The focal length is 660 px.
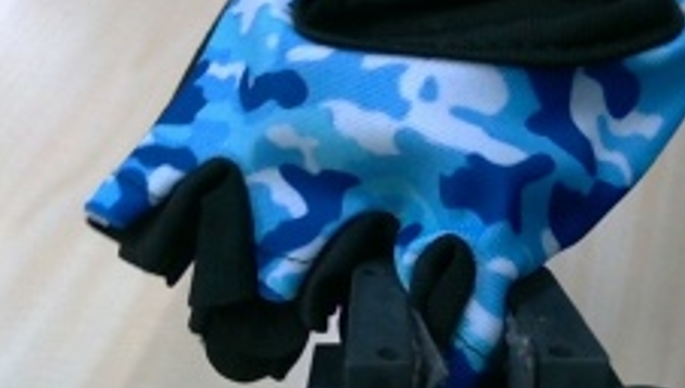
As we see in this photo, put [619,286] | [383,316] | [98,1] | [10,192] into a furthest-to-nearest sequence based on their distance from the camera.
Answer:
1. [98,1]
2. [10,192]
3. [619,286]
4. [383,316]

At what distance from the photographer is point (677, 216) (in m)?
0.186

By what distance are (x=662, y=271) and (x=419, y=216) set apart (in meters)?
0.119

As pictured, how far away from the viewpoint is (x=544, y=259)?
91mm

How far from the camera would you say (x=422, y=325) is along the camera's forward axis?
0.286 ft

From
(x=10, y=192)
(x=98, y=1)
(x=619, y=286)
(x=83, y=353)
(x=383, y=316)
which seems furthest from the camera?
(x=98, y=1)

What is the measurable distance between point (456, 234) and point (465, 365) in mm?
18

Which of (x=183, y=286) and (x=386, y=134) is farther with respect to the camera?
(x=183, y=286)

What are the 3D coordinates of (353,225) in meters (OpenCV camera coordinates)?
(0.002, 0.005, 0.094)

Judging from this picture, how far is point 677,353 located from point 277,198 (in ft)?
0.418

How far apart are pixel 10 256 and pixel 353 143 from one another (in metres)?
0.208

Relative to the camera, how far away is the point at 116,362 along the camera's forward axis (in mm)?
213

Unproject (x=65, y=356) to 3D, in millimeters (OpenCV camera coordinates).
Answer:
(-91, 54, 219)

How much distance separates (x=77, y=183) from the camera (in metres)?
0.265

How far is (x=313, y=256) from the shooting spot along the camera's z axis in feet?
0.308

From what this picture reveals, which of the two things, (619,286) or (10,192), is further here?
(10,192)

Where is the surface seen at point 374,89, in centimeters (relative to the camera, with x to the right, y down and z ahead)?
(0.4, -1.4, 8.8)

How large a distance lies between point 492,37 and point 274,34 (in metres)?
0.030

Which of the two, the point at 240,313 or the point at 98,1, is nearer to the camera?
the point at 240,313

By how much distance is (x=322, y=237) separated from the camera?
9.4cm

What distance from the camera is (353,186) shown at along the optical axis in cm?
9.3

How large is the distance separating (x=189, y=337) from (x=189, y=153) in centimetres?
12.9

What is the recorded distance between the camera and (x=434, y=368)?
0.270 feet
